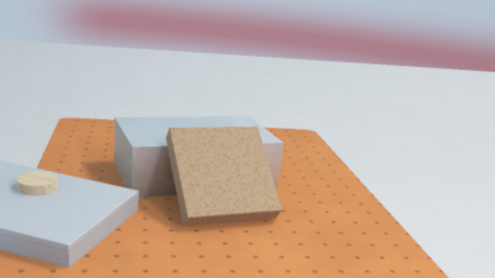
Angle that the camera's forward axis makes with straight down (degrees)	72
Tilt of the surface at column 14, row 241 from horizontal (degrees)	90
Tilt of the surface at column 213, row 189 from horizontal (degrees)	38
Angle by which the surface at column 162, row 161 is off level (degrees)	90
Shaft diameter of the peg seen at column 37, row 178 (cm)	2.8
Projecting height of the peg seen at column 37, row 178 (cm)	0.8
